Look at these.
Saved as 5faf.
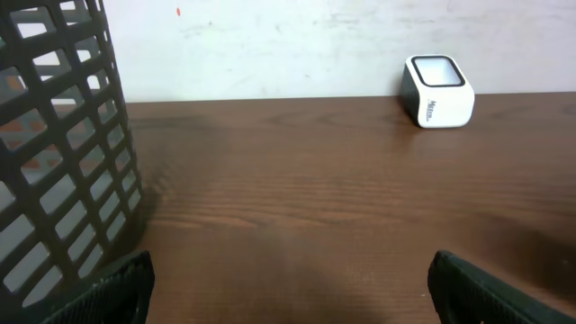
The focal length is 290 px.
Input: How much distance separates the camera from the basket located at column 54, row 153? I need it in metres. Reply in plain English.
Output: The camera is 0.183m from the basket located at column 54, row 153.
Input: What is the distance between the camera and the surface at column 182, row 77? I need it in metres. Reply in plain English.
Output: I'd say 0.573m.
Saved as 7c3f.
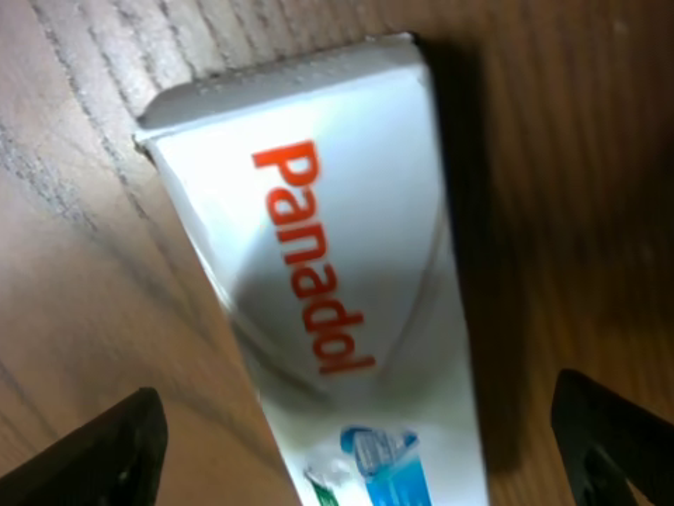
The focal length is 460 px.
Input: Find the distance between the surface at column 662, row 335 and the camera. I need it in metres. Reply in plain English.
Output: About 0.111m from the camera.
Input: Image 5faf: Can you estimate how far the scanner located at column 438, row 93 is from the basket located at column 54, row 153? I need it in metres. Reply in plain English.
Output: Somewhere around 0.471m.
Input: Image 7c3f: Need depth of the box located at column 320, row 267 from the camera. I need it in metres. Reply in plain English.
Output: It's roughly 0.082m from the lens.
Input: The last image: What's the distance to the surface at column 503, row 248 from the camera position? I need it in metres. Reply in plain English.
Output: It's roughly 0.105m from the lens.
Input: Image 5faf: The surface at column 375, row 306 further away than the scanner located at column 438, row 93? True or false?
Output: false
